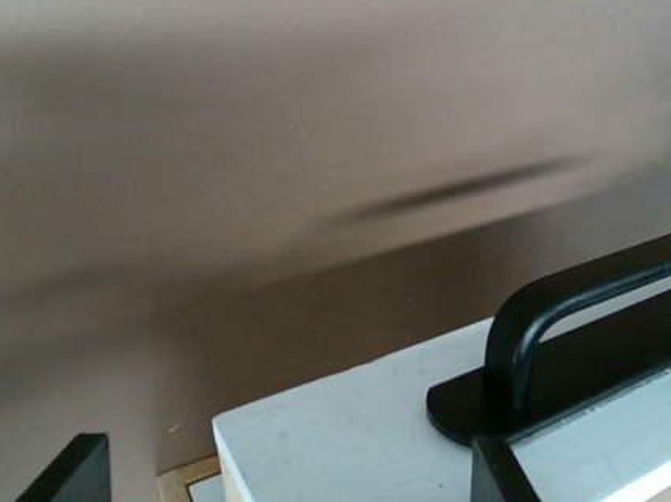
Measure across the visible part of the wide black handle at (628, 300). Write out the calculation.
Real size ~ 4.2 cm
Edge pixels: (607, 255), (660, 367)
Size in pixels = sqrt((660 - 607)**2 + (367 - 255)**2) = 124 px
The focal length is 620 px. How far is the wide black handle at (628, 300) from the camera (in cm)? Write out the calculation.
Distance = focal length * real size / size in pixels = 620 * 4.2 / 124 = 21.0 cm
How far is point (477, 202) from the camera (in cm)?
36.4
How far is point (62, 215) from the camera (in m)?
0.256
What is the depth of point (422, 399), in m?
0.203
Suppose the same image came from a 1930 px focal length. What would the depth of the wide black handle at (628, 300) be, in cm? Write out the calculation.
Distance = focal length * real size / size in pixels = 1930 * 4.2 / 124 = 65.4 cm
